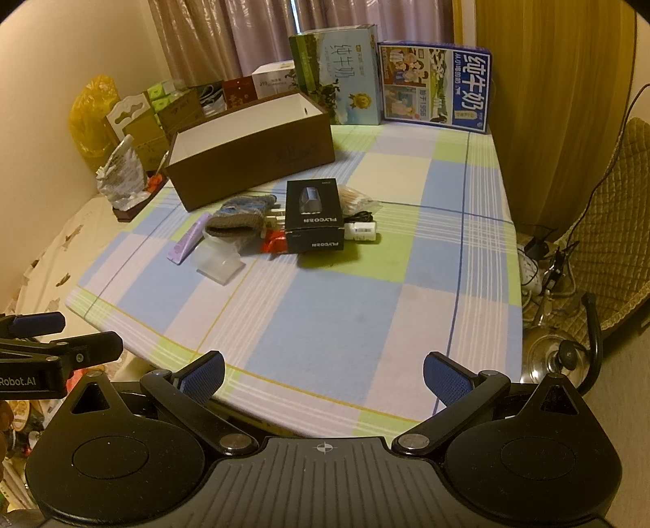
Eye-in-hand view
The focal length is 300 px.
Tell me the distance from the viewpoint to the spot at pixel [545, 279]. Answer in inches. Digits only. 25.9
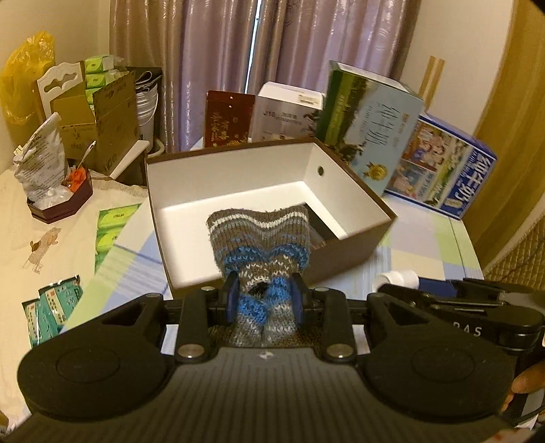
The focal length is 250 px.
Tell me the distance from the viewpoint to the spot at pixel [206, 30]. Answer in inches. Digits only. 44.2
